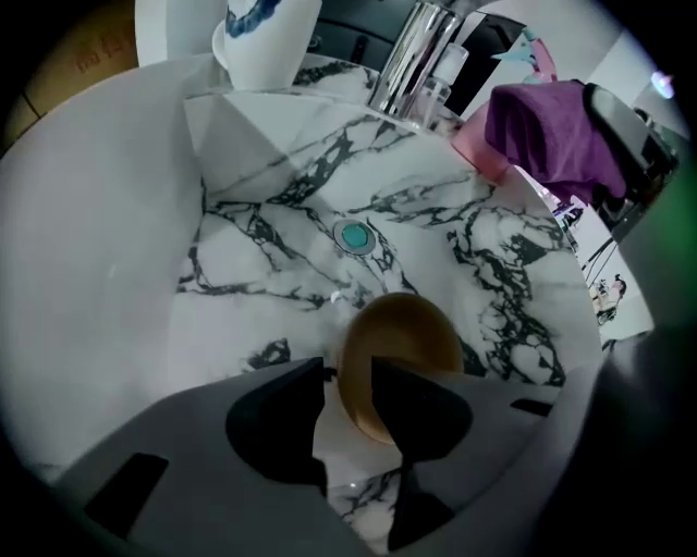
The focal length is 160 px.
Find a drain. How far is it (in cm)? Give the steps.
Position in the image: (354, 236)
Endpoints: (333, 227), (374, 247)
Size in pixels = sqrt((374 - 333)**2 + (247 - 227)**2) = 46 px
True size ~ 5.9 cm
Depth = focal length * true size / size in pixels = 160 * 5.9 / 46 = 20.5 cm
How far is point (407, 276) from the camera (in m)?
0.208
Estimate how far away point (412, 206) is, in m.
0.216
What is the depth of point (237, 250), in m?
0.153
